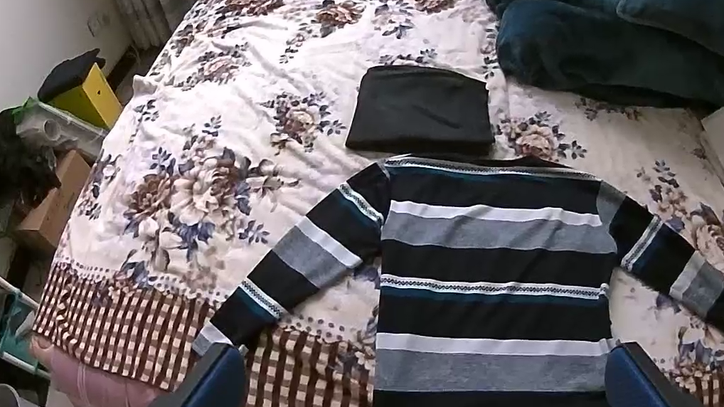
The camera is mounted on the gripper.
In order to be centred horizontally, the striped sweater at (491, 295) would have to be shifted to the left.
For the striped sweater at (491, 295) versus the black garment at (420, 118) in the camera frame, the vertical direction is down.
